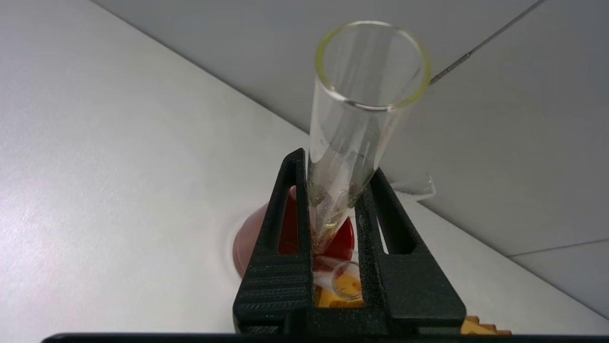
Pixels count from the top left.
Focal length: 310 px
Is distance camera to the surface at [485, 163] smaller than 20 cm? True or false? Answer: false
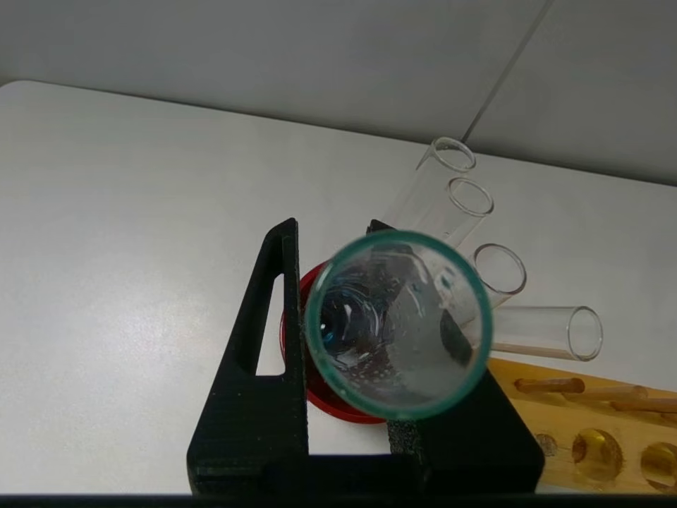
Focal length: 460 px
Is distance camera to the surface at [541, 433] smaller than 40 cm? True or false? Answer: true
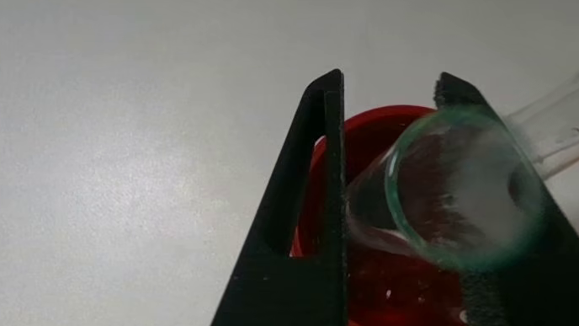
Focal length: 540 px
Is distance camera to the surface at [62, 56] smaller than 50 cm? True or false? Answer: true
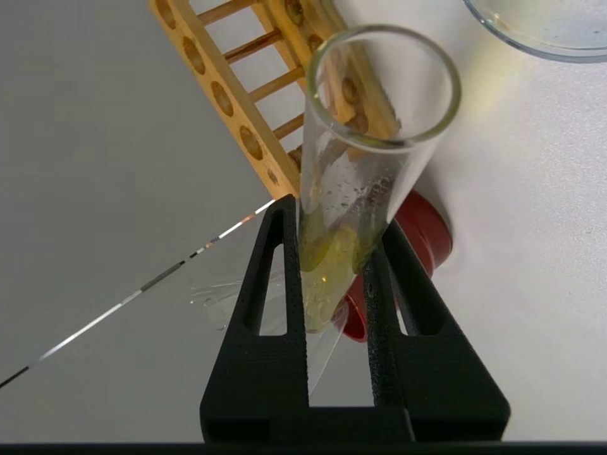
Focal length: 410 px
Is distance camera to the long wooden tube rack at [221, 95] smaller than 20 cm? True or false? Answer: false
